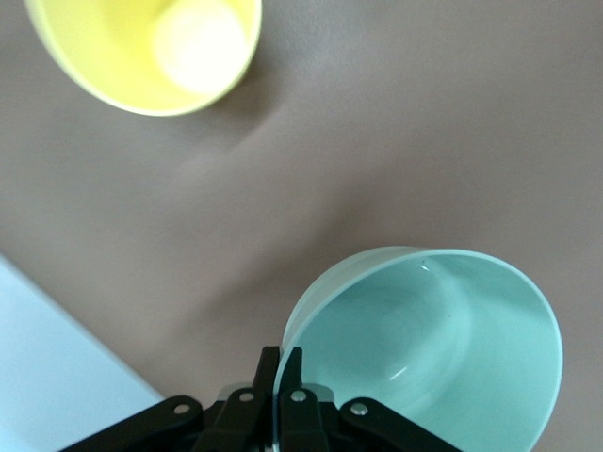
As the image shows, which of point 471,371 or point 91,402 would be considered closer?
point 471,371

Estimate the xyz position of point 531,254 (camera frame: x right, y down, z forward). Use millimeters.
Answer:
(155, 17, 247)

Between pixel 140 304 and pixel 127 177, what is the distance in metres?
0.08

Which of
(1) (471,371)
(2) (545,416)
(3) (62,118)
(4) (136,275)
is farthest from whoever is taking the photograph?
(4) (136,275)

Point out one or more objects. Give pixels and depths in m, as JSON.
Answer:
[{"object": "bin", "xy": [47, 378], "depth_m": 0.201}, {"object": "bowl", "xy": [444, 339], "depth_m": 0.185}, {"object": "cup", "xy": [141, 47], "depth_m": 0.191}]

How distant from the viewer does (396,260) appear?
143 millimetres

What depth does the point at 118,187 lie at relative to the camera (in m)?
0.22

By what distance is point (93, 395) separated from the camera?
0.716 feet

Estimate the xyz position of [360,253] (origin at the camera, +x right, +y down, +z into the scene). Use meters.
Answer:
(0.033, 0.014, 0.215)

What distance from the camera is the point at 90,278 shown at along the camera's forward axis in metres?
0.23

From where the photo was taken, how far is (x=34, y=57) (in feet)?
0.64

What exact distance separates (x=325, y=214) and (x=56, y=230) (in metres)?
0.17

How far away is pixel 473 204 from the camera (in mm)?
234

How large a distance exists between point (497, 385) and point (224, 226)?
6.60 inches

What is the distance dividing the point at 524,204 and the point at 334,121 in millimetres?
136

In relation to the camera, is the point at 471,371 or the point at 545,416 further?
the point at 471,371

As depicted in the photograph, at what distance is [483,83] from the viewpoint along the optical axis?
0.700ft

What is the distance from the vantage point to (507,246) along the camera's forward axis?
24.4 centimetres
